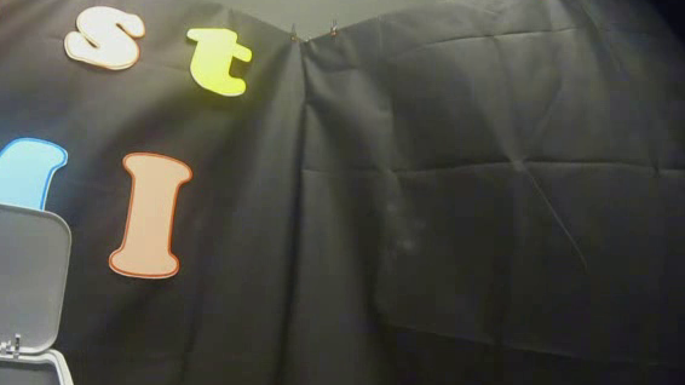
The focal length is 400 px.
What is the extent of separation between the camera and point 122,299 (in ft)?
2.080

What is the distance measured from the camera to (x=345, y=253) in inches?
36.94

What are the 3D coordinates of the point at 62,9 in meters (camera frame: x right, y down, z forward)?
(-0.580, -0.547, 0.641)

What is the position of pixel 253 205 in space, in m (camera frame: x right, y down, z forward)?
(-0.213, 0.033, 0.919)

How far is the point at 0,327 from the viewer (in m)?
0.286

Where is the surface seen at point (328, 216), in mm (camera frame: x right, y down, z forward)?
(-35, 67, 980)

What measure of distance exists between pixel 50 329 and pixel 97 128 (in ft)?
1.616

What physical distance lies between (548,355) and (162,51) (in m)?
1.141

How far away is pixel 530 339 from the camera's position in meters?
0.678

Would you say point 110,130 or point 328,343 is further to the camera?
point 328,343

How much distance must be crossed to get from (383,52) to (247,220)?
0.681 meters

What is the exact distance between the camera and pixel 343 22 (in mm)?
1281

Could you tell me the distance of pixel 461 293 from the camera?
0.771 m

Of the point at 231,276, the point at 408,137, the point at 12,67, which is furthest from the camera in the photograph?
the point at 408,137

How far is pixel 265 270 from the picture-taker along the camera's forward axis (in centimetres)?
90.4

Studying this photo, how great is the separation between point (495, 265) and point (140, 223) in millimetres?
736

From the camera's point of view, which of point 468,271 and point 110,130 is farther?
point 468,271

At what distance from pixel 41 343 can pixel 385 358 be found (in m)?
0.709

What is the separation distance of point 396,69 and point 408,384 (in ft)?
2.940

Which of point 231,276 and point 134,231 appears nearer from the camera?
point 134,231

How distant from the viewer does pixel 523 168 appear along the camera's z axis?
2.609 feet

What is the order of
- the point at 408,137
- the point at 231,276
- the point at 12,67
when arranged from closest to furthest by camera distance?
the point at 12,67 < the point at 231,276 < the point at 408,137

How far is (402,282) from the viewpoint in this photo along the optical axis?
83.8 centimetres
